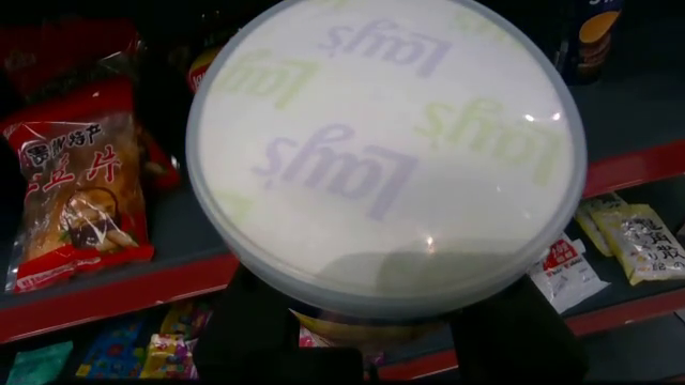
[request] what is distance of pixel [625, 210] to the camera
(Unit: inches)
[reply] 31.6 inches or so.
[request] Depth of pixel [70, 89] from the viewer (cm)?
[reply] Around 50.8 centimetres.
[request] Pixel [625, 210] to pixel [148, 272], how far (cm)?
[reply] Straight line: 96.9 centimetres.
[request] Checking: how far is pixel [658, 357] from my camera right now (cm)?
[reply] The camera is 96.2 centimetres from pixel [658, 357].
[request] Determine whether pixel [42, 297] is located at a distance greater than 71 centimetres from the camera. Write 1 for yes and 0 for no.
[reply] 0
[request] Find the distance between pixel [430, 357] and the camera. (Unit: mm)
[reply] I'd estimate 676 millimetres.
